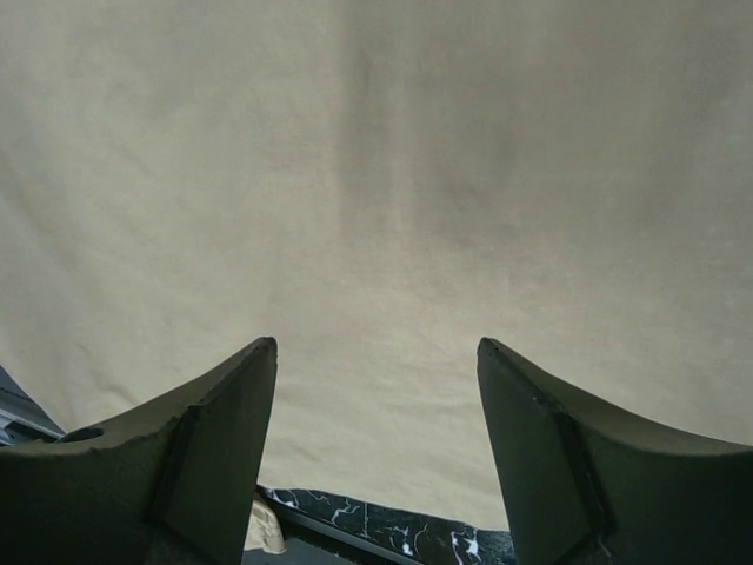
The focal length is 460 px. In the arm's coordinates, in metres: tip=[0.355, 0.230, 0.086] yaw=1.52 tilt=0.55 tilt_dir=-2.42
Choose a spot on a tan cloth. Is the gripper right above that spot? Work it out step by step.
Tan cloth: at (378, 185)
Where the gripper would land: (440, 259)
Error right in the image ≈ -0.030 m
Error up in the image ≈ 0.032 m
Image right, in the arm's axes = (cos(yaw), sin(yaw)) = (cos(1.52), sin(1.52)) = (0.051, 0.999)
Image up, in the arm's axes = (-sin(yaw), cos(yaw)) = (-0.999, 0.051)
Move = error right × image right + error up × image up = -0.030 × (0.051, 0.999) + 0.032 × (-0.999, 0.051) = (-0.033, -0.028) m
Goal = tip + move = (0.355, 0.230) + (-0.033, -0.028) = (0.322, 0.202) m
Distance to move = √((-0.033)² + (-0.028)²) = 0.043 m
Lined up (within 0.02 m)? 0.043 ≥ 0.02, so no
